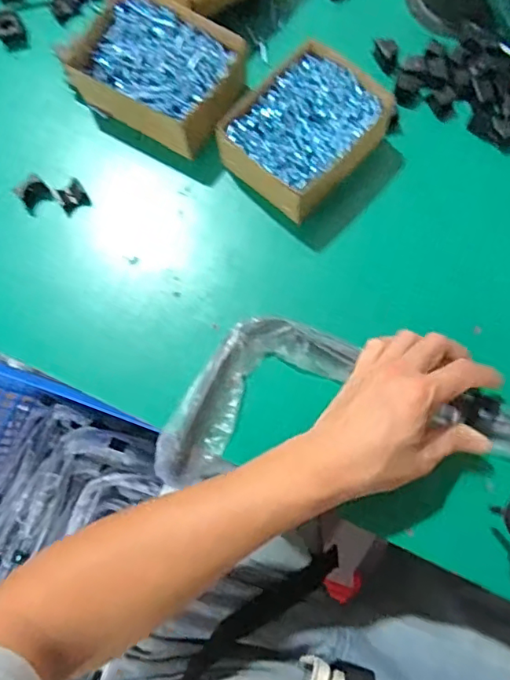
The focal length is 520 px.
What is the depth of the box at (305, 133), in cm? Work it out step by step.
Endpoints: (361, 70), (246, 185)
Real size ≈ 14.7 cm
Size in pixels = √((361 - 246)² + (185 - 70)²) = 163 px
Depth = focal length · real size / size in pixels = 520 · 14.7 / 163 = 46.9 cm
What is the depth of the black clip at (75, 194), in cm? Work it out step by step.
Endpoints: (72, 177), (88, 206)
Real size ≈ 3.0 cm
Size in pixels = √((88 - 72)² + (206 - 177)²) = 33 px
Depth = focal length · real size / size in pixels = 520 · 3.0 / 33 = 47.3 cm
